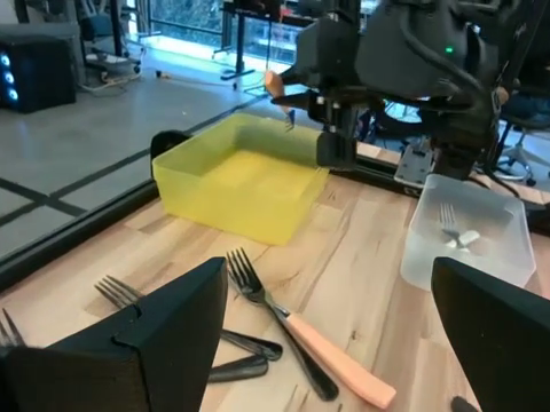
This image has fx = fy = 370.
1. Relative to the hand, does the orange-handled fork at <360, 381> fall on the left or right?
Right
2. How far forward until the jaws are level with the orange-handled fork at <360, 381>?
0.129 metres
